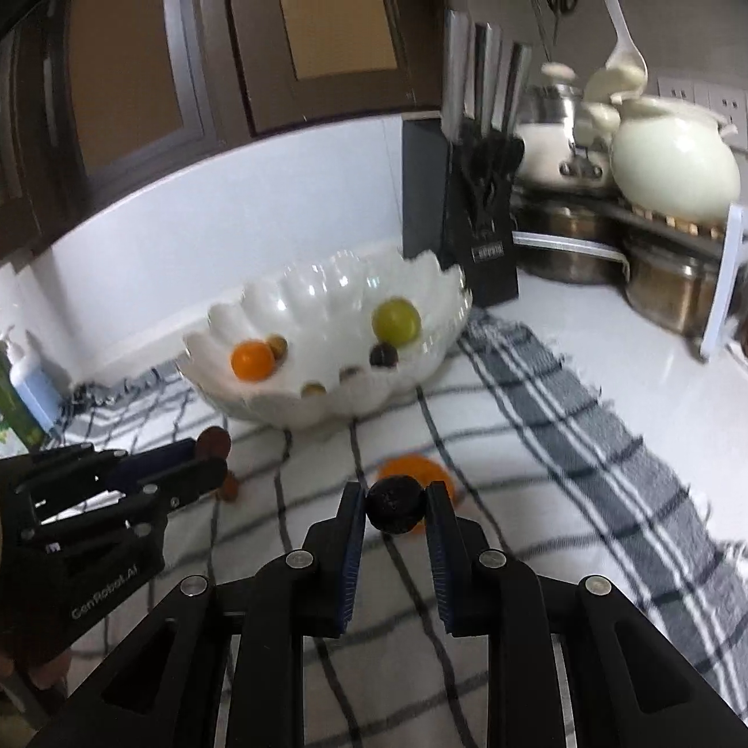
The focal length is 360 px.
<question>If the arm must grab whichever item is horizontally nearer the right edge of the image, which does it take, the orange at pixel column 250, row 359 or the green round fruit at pixel column 397, row 323? Answer in JSON.</question>
<answer>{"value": "the green round fruit"}</answer>
<question>Counting objects from the left edge of the photo, would the orange at pixel column 250, row 359 be counted before the dark round fruit at pixel column 394, row 502? Answer in JSON.</question>
<answer>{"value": "yes"}</answer>
<question>If the image were displayed upside down on a monitor, which of the dark round fruit at pixel column 394, row 502 or the orange at pixel column 250, row 359 would a viewer see further up the screen? Answer in JSON.</question>
<answer>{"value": "the dark round fruit"}</answer>
